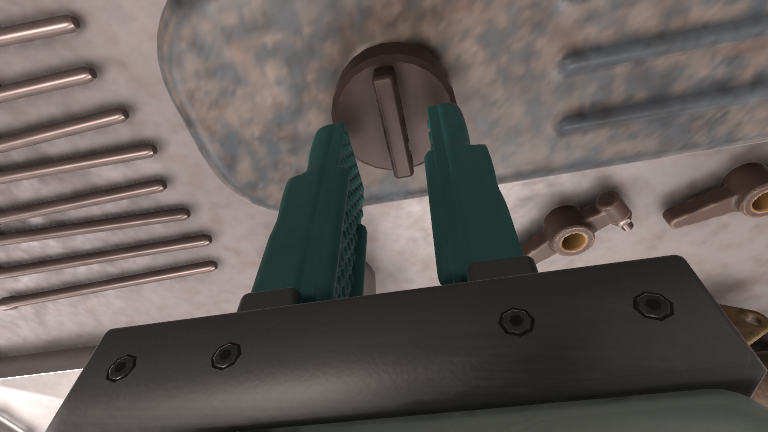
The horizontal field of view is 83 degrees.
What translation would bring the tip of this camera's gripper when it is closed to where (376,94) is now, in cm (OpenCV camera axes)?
(-0.6, -1.8, -0.3)

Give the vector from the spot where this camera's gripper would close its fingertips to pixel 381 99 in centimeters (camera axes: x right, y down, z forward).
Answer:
(-0.4, -1.7, -0.2)

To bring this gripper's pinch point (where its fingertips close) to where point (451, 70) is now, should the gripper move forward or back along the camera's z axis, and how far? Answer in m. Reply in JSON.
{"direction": "forward", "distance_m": 0.022}

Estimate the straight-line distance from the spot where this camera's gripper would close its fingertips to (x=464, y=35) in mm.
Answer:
55

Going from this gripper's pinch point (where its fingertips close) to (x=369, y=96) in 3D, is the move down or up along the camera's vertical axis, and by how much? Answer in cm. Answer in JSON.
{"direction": "up", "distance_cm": 2.1}

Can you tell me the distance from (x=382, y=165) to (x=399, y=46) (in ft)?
0.150

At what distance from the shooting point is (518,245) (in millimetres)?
85

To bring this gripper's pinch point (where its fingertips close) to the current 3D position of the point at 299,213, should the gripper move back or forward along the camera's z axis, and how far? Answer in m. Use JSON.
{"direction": "back", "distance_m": 0.044}

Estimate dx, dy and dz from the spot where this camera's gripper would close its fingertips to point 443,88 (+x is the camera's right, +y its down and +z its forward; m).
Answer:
(0.018, -0.023, 0.005)

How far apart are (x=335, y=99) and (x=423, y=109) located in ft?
0.108

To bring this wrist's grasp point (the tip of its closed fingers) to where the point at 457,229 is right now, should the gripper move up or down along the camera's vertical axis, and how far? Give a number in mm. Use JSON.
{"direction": "down", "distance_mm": 26}

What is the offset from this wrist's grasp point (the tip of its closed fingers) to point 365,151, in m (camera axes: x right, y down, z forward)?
(-0.011, -0.003, 0.022)

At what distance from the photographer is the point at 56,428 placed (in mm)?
63

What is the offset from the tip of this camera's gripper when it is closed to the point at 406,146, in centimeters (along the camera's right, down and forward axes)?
(0.5, -0.3, 1.0)

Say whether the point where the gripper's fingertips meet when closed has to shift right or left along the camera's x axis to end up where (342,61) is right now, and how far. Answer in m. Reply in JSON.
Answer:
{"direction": "left", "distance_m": 0.020}

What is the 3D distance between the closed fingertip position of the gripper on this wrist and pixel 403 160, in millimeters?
14

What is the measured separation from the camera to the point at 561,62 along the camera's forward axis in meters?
0.170

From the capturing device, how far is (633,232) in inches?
12.62

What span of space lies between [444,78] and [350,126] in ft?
0.128

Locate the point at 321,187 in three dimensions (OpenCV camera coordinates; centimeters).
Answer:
(-1.7, -0.8, 11.7)
